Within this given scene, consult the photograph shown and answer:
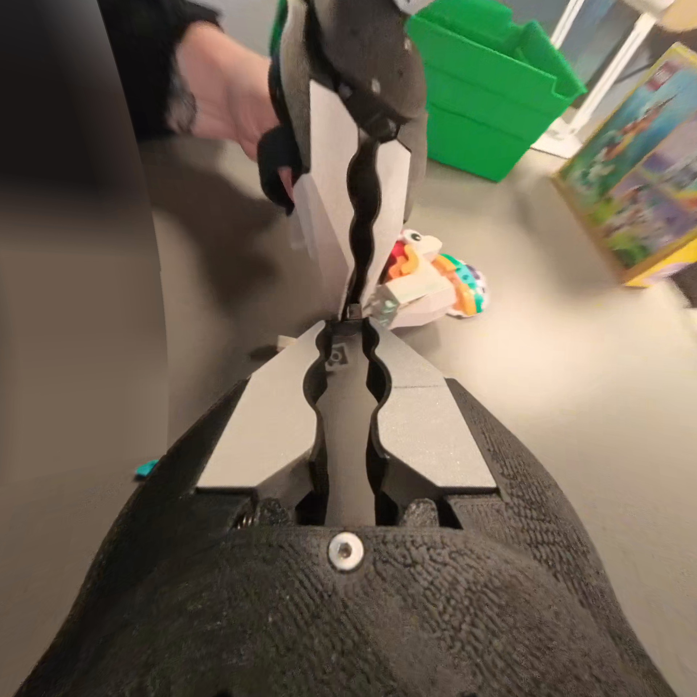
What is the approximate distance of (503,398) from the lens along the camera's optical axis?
0.210m

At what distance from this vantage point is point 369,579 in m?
0.047

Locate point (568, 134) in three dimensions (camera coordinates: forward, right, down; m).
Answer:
(0.470, 0.354, -0.344)

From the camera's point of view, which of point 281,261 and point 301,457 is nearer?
point 301,457

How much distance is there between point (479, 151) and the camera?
33.2cm

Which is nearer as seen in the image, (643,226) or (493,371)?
(493,371)

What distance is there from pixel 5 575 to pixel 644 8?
0.709 metres

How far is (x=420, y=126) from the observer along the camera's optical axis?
0.550 ft

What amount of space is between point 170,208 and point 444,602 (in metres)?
0.264

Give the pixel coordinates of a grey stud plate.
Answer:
(335, 356)

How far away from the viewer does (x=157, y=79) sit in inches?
7.91

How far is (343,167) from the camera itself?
0.134 meters

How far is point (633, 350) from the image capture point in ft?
0.900

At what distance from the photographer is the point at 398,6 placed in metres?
0.148

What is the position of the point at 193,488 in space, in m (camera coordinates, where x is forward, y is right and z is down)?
(0.064, -0.034, 0.031)

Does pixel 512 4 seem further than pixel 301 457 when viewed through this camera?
Yes

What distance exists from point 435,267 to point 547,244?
0.173 meters

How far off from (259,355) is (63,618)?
0.130 metres
